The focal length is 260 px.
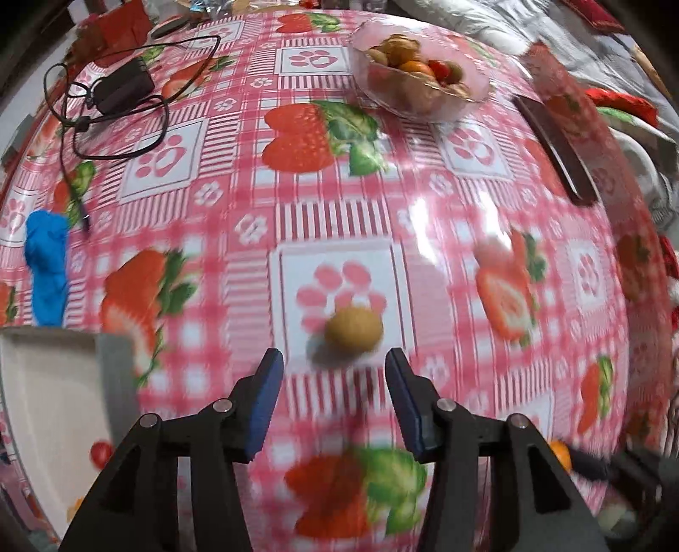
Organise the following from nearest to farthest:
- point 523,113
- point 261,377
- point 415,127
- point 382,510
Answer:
point 261,377 → point 382,510 → point 415,127 → point 523,113

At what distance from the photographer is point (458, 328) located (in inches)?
5.88

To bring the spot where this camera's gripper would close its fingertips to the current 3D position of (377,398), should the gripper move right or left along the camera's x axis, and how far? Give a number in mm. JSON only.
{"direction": "right", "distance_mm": 25}

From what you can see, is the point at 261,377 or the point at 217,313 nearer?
the point at 261,377

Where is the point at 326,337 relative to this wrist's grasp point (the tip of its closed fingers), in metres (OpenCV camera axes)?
(-0.003, -0.009, 0.012)

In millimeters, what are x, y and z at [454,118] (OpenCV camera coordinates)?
(99, -140, 163)

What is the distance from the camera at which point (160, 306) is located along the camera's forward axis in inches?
5.43

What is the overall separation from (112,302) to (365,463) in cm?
19.7

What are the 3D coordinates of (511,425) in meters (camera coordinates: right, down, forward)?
(0.058, 0.044, 0.062)

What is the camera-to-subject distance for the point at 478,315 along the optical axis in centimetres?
15.2

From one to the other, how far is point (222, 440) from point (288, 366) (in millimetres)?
76

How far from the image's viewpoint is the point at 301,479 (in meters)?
0.125

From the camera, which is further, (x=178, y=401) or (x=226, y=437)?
(x=178, y=401)

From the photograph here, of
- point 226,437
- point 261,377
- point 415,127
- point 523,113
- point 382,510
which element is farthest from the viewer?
point 523,113

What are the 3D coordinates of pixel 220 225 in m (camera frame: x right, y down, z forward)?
(-0.071, -0.041, 0.150)

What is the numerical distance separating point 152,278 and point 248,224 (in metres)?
0.074

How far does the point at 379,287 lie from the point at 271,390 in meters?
0.084

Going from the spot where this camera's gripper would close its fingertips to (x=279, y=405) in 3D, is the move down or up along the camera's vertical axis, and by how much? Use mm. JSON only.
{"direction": "down", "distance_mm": 30}

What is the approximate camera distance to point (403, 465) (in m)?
0.131

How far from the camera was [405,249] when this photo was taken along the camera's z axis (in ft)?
0.512

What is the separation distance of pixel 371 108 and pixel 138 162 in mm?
202

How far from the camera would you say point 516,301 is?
156 millimetres

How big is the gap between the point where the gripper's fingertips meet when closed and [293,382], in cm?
2.8

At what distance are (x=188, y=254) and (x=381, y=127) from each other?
0.169 m

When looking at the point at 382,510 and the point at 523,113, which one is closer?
the point at 382,510

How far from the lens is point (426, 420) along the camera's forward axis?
0.234 ft

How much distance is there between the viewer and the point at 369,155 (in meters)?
0.168
